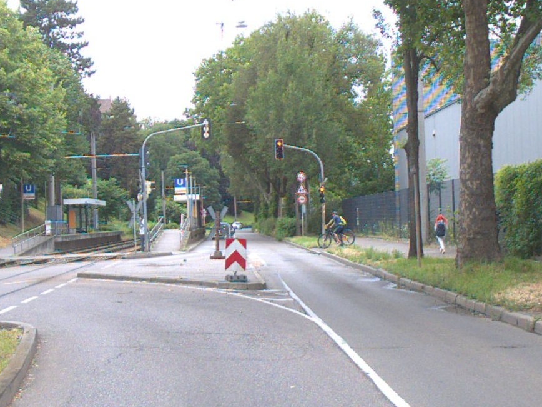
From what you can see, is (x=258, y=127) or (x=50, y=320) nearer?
(x=50, y=320)

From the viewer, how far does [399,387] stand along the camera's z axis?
31.6 feet

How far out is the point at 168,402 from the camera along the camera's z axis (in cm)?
852

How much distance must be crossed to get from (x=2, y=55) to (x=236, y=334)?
50076mm

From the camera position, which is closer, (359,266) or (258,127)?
(359,266)

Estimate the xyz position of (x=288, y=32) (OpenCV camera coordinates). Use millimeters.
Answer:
(1344, -12460, 77655)

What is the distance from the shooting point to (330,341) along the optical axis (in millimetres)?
13144

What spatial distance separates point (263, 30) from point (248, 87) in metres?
4.39

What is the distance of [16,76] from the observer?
59.2m

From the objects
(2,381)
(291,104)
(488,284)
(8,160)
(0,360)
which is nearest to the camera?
(2,381)

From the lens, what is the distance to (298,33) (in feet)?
260

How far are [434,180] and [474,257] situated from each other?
2532 centimetres

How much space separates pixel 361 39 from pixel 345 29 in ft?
5.67

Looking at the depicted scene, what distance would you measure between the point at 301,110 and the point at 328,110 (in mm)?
3353

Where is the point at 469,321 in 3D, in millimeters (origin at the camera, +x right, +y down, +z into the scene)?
(3203, 1819, 16390)

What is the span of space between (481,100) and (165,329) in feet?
31.0

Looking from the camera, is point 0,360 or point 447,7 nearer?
point 0,360

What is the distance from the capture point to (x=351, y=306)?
1907cm

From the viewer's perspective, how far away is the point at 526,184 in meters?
29.6

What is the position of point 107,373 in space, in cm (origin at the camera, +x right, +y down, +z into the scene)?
(-165, 163, 1007)

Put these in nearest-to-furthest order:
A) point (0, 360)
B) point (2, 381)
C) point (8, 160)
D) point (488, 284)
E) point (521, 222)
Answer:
point (2, 381)
point (0, 360)
point (488, 284)
point (521, 222)
point (8, 160)

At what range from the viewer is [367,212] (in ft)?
215

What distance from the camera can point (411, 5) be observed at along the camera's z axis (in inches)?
992
